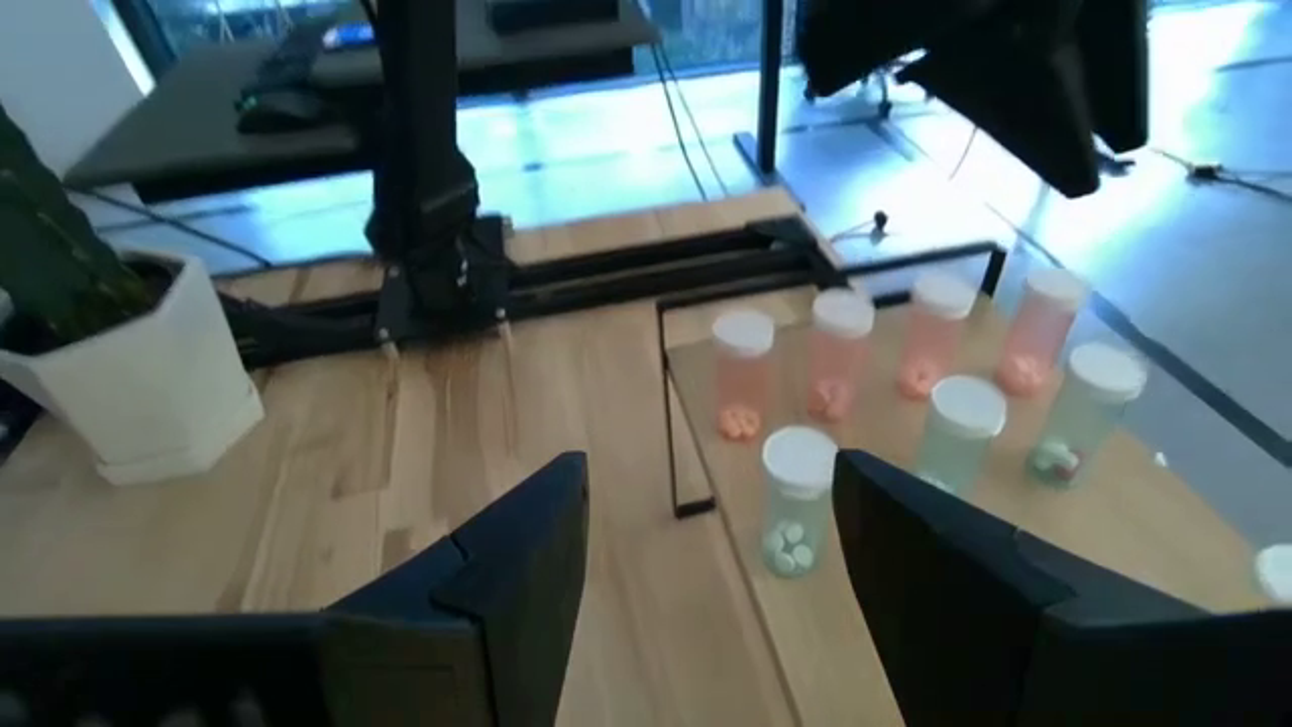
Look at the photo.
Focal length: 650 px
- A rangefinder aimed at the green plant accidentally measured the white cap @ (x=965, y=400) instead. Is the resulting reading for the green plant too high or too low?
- Too low
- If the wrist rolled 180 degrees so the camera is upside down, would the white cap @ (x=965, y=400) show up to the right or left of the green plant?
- Left
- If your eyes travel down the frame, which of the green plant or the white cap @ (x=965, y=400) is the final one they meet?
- The white cap
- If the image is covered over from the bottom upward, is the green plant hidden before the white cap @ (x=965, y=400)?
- No
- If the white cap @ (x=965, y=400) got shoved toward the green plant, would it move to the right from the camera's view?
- No
